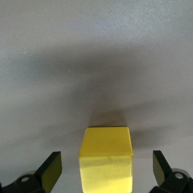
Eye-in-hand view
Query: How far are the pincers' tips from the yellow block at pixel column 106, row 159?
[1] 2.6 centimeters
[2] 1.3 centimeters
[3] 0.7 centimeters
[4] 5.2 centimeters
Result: 1
